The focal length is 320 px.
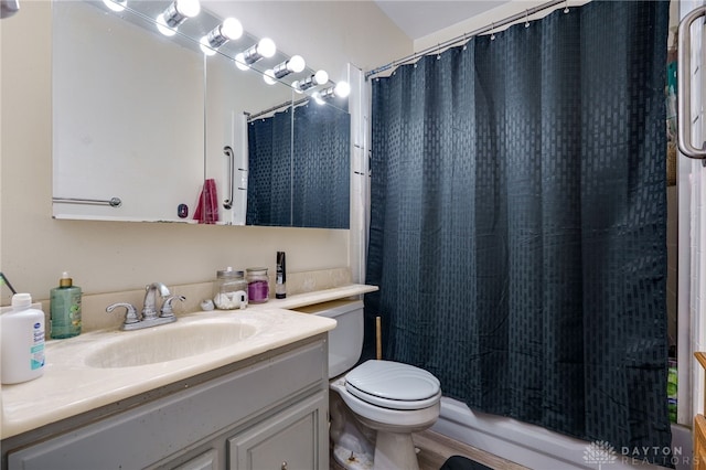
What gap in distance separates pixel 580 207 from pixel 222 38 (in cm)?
162

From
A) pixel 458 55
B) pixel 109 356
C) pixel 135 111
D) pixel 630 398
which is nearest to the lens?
pixel 109 356

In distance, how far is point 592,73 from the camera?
1.34m

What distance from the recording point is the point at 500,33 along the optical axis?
1566 mm

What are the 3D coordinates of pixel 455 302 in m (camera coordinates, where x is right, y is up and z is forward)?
(0.54, -0.36, 1.68)

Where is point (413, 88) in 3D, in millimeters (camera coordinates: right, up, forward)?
(349, 850, 1862)

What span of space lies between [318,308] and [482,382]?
89cm

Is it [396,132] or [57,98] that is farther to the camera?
[396,132]

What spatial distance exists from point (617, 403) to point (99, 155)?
2.07 meters

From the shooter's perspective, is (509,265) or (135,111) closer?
(135,111)

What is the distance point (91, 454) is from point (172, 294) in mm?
612

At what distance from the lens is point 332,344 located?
147 centimetres

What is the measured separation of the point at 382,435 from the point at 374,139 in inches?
63.0

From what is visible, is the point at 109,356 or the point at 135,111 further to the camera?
the point at 135,111

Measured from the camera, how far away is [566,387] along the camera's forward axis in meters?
1.40

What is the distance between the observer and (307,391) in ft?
3.24

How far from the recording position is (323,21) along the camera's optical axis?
177 centimetres

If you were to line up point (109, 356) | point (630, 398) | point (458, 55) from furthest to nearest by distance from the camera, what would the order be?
point (458, 55) > point (630, 398) > point (109, 356)

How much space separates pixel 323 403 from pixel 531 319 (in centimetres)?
101

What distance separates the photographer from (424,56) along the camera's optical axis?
1802 millimetres

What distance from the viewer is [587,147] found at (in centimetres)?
135

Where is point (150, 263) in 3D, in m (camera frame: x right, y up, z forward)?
(-0.69, -0.10, 1.10)

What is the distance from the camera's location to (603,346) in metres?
1.31
